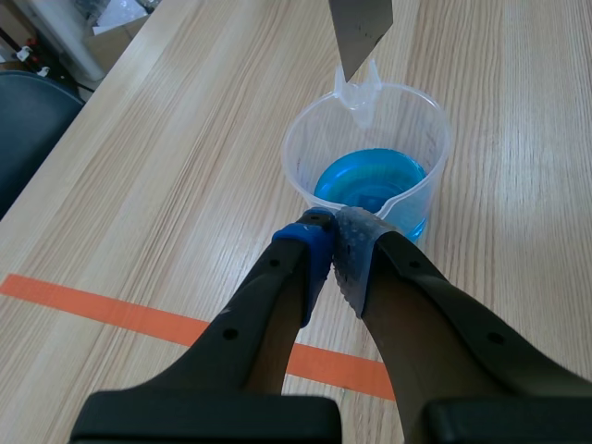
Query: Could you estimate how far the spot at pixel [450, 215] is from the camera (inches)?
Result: ~10 in
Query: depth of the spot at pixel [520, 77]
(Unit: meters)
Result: ~0.31 m
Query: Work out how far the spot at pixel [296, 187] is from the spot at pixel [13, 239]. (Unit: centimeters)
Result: ~35 cm
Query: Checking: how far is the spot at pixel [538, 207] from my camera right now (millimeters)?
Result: ~248 mm
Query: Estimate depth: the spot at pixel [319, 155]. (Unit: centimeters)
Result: ~25 cm
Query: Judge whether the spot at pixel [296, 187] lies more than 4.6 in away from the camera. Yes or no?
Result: yes
